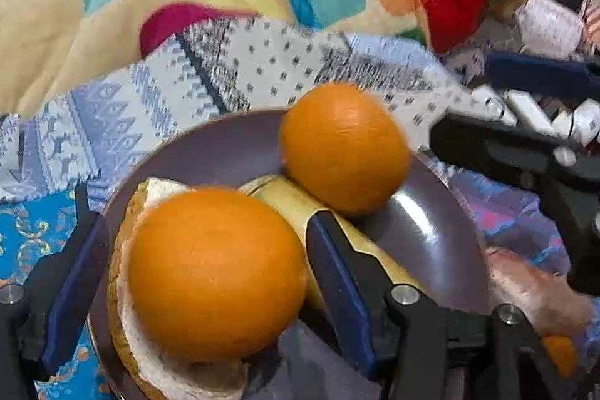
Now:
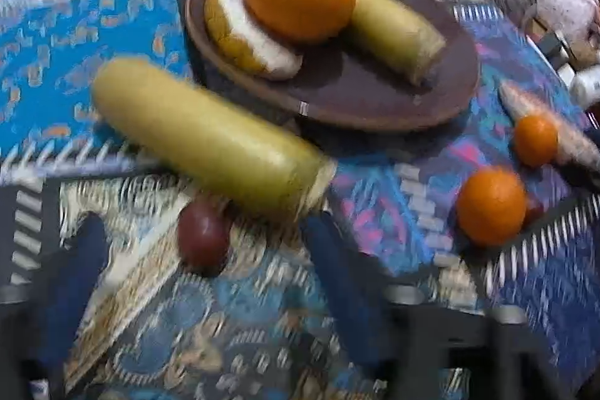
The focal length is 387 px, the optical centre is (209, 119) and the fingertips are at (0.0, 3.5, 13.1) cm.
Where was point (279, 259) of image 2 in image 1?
out of view
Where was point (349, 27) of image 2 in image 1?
[308, 302]
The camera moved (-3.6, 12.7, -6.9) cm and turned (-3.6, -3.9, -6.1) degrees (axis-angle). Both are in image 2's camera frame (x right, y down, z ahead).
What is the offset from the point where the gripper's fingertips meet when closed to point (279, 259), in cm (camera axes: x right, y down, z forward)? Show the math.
Same point in image 1: out of view, so can't triangulate
Depth by eye ≈ 14.6 cm
Right of the camera ≈ 2.8 cm
Down from the camera ≈ 5.6 cm
Offset = (right, down, depth) - fingertips = (2.8, 5.6, 14.6) - (0.0, 3.5, 13.1) = (2.8, 2.1, 1.5) cm
Between the fingers? no
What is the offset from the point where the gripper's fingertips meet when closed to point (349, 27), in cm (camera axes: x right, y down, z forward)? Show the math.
Same point in image 1: (308, 302)
Lens distortion: too large to triangulate
Depth by eye ≈ 21.5 cm
Right of the camera ≈ 8.4 cm
Down from the camera ≈ -5.5 cm
Offset = (right, down, depth) - fingertips = (8.4, -5.5, 21.5) - (0.0, 3.5, 13.1) = (8.4, -9.0, 8.4) cm
Between the fingers? no
